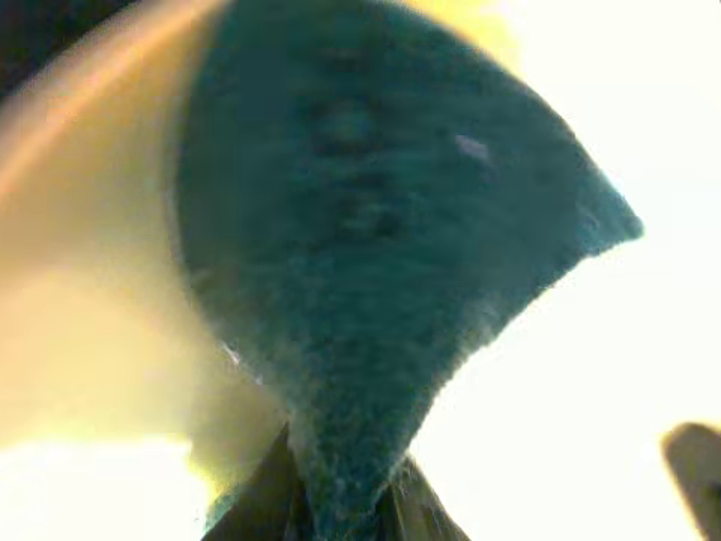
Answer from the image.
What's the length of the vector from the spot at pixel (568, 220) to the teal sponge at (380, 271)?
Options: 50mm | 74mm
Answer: 50mm
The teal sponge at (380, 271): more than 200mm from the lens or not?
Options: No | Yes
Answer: No
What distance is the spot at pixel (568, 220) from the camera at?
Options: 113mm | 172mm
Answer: 113mm
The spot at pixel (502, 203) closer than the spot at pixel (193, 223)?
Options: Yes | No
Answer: No
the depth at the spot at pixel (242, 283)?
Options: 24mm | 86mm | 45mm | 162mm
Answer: 86mm
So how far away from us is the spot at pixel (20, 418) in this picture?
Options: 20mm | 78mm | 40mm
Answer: 78mm
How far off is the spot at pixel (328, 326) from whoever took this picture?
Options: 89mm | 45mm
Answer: 89mm
